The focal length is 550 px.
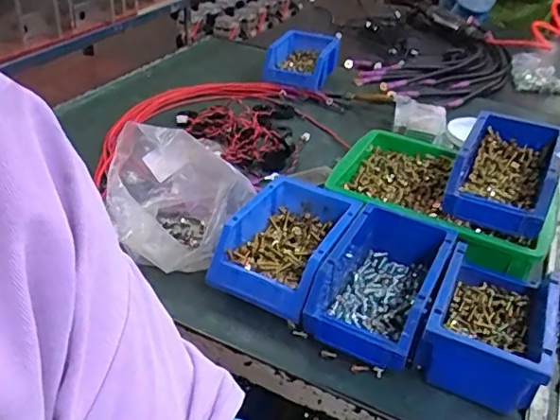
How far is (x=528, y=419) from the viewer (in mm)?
490

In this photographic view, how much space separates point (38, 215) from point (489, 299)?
492 mm

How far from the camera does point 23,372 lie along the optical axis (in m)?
0.18

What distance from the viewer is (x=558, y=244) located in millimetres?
733

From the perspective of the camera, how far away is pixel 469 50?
1.29m

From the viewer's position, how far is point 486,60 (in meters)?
1.33

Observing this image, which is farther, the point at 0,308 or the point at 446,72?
the point at 446,72

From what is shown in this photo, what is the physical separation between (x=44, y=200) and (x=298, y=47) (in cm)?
98.0

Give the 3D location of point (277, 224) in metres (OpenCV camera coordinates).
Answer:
(-0.003, 0.017, 0.634)

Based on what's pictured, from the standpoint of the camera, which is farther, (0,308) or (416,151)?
(416,151)

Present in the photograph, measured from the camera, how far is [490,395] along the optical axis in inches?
18.71

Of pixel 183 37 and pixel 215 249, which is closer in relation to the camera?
pixel 215 249

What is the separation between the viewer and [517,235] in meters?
0.58

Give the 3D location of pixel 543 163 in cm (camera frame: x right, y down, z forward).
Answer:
(31.7, -5.6, 66.3)

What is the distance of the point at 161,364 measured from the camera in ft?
0.88

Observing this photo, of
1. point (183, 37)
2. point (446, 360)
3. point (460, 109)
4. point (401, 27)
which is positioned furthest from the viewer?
point (183, 37)

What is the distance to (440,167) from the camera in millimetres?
720

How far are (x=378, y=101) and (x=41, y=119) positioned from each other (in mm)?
826

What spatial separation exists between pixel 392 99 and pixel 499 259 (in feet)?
1.48

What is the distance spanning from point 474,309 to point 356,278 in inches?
4.86

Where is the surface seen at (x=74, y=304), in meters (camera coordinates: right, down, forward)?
(-0.074, 0.034, 0.199)

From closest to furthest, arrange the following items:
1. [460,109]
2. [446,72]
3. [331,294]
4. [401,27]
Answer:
1. [331,294]
2. [460,109]
3. [446,72]
4. [401,27]

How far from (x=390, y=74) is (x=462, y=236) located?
1.945 feet
